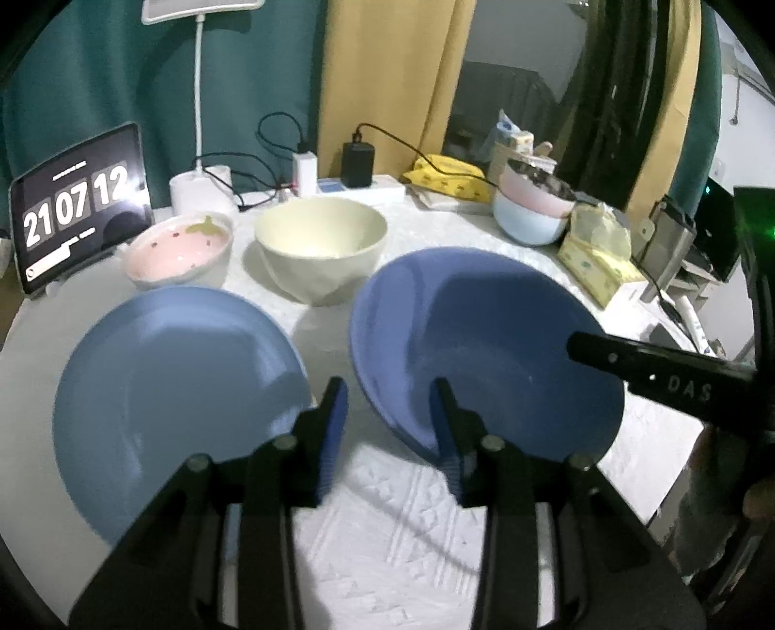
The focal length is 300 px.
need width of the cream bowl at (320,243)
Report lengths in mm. 104 millimeters
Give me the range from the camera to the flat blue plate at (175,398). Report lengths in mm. 166 millimeters
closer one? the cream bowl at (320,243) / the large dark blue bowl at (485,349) The large dark blue bowl
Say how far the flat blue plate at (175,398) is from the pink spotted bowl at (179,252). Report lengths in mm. 177 millimeters
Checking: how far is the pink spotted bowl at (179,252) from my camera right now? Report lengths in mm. 265 millimeters
